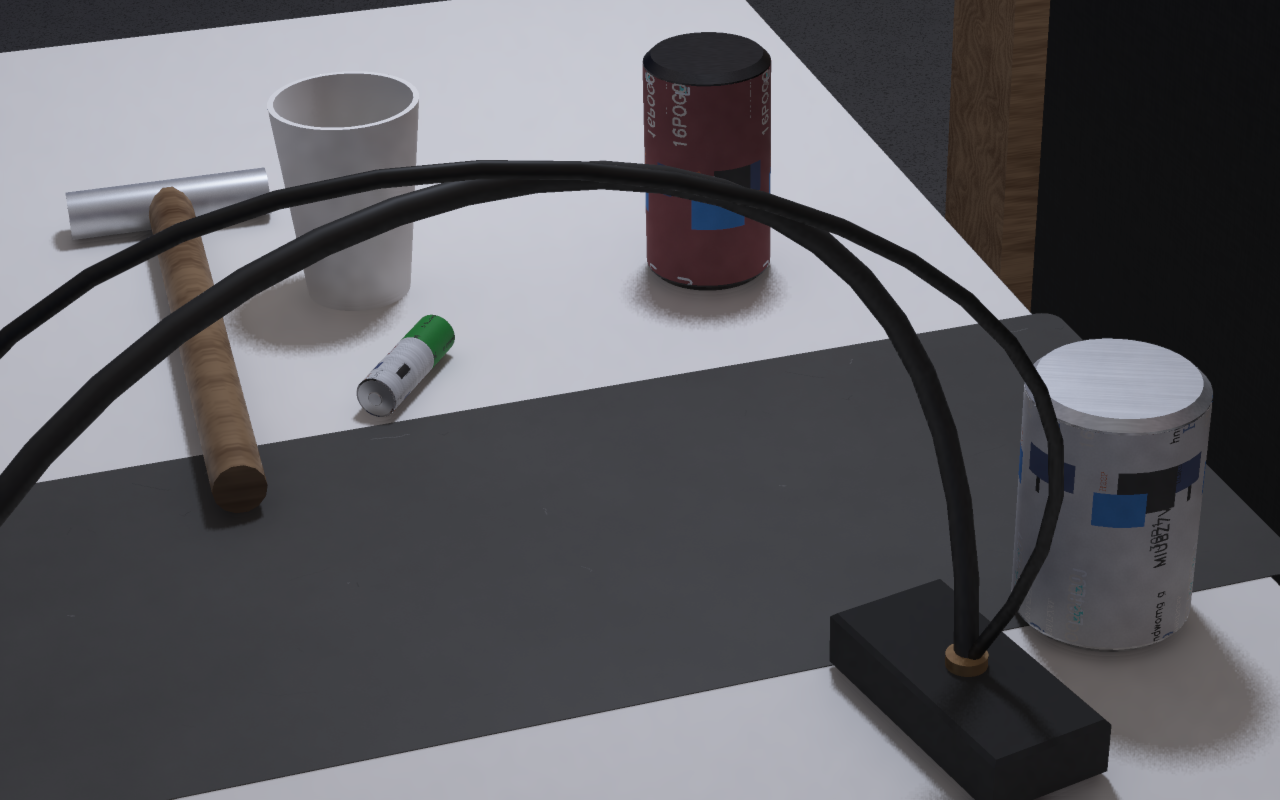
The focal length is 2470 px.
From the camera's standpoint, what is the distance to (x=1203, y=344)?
1.669 meters

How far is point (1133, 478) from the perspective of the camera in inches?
37.92

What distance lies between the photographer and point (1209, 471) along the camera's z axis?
1130 mm

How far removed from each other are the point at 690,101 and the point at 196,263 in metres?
0.271

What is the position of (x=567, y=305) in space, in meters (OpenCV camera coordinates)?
(-0.038, -0.049, 1.289)

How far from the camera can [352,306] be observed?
50.66 inches

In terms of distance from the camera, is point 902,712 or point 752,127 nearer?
point 902,712

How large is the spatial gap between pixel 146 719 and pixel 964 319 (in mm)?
490

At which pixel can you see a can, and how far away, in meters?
(711,137), 1.252 meters

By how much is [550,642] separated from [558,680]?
0.027 metres

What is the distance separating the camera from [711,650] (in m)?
1.016

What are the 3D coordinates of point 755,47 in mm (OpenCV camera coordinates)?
(59, -181, 1270)

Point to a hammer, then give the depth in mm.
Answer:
(181, 284), 1264 mm

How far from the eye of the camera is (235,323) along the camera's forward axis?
1.279 meters

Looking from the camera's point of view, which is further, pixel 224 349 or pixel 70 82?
pixel 70 82

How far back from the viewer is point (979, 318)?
0.811 m

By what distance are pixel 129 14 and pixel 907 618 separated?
2762mm

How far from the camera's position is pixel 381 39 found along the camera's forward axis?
1.626 meters

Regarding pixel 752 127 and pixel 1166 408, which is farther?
pixel 752 127
